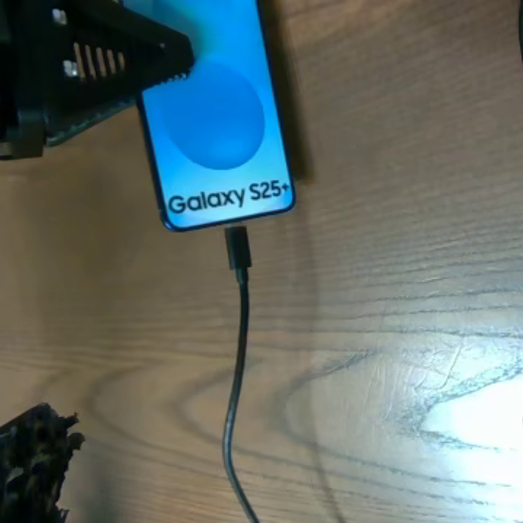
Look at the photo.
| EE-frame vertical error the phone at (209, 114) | Up 3.9 cm |
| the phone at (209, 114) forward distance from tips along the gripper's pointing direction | 17.3 cm |
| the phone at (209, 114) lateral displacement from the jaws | Left 3.7 cm |
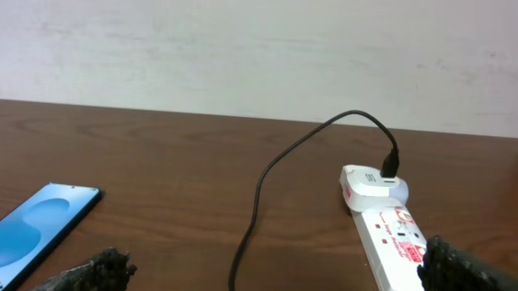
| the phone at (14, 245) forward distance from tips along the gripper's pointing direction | 15.1 cm |
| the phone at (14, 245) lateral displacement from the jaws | Left 24.1 cm |
